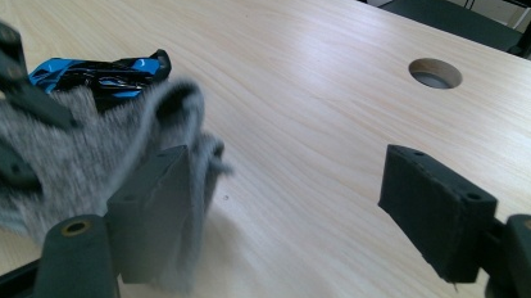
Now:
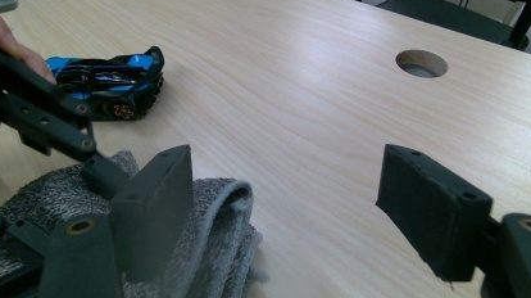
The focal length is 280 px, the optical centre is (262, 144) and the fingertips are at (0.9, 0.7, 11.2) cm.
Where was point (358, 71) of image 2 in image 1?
[370, 80]
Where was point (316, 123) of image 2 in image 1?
[327, 135]
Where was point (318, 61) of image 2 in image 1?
[329, 68]
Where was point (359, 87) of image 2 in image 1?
[371, 98]
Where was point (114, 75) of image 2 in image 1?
[119, 79]
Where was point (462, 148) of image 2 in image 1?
[474, 163]
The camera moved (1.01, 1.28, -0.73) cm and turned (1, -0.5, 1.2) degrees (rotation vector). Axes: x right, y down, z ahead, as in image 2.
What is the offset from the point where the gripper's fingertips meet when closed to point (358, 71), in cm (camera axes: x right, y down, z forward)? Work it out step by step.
Match in image 1: (370, 80)
Lens distortion: small
With the camera's turn undone = (370, 80) rotated by (-1, 0.5, -1.2) degrees = (371, 83)
Disparity in x = 371 - 358 = 13 px
Pixels from centre = 371 - 262 = 109 px
Depth = (focal length * move right - pixels from centre * move ahead) / disparity = (280 * 1.01 - 109 * (-0.73)) / 13 = (282.8 - (-79.57)) / 13 = 362.37 / 13 = 27.9 cm
Right of the camera = (x - centre x) * depth / focal length = (358 - 262) * 27.9 / 280 = 9.6 cm
Down from the camera = (y - centre y) * depth / focal length = (71 - 144) * 27.9 / 280 = -7.3 cm
Offset = (right, down, depth) - fingertips = (9.6, -7.3, 27.9) - (0.9, 0.7, 11.2) = (8.7, -8.0, 16.7) cm
Would the fingertips close on that exact spot? no
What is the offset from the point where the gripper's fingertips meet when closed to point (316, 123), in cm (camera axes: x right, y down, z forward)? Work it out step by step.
Match in image 1: (327, 135)
Lens distortion: small
With the camera's turn undone = (327, 135) rotated by (-1, 0.5, -1.2) degrees = (329, 138)
Disparity in y = 138 - 123 = 15 px
Pixels from centre = 138 - 144 = -6 px
Depth = (focal length * move down - pixels from centre * move ahead) / disparity = (280 * 1.28 - (-6) * (-0.73)) / 15 = (358.4 - 4.38) / 15 = 354.02 / 15 = 23.6 cm
Right of the camera = (x - centre x) * depth / focal length = (316 - 262) * 23.6 / 280 = 4.6 cm
Down from the camera = (y - centre y) * depth / focal length = (123 - 144) * 23.6 / 280 = -1.8 cm
Offset = (right, down, depth) - fingertips = (4.6, -1.8, 23.6) - (0.9, 0.7, 11.2) = (3.7, -2.5, 12.4) cm
Would the fingertips close on that exact spot? no
